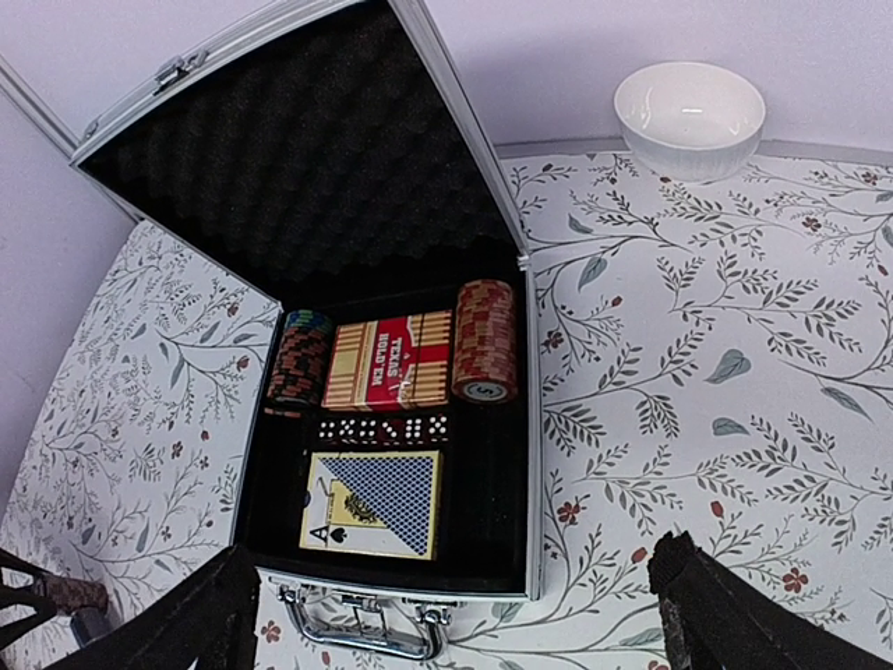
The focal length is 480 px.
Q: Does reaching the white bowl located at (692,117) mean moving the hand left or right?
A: right
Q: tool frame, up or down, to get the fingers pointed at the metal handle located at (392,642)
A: down
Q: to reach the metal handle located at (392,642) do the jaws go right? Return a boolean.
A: false
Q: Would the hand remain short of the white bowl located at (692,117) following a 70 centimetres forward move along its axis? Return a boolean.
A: false
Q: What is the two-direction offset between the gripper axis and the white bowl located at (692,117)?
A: 19.8 centimetres to the right, 10.6 centimetres up
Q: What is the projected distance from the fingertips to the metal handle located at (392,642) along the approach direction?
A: approx. 7.5 centimetres
